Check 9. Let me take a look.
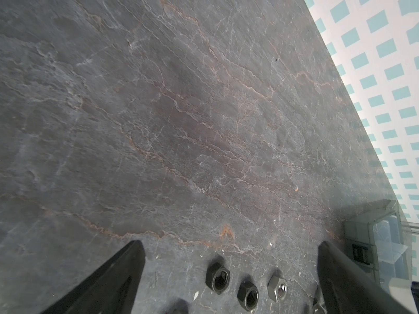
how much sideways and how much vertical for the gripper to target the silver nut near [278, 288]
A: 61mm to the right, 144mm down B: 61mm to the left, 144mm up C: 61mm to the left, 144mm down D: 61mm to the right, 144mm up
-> A
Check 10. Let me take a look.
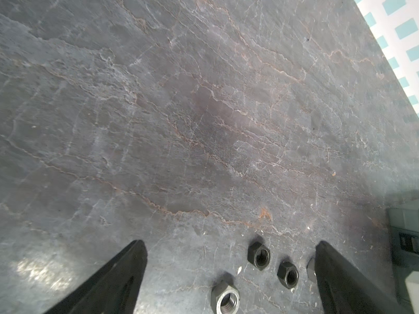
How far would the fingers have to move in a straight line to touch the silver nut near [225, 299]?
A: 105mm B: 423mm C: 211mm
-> A
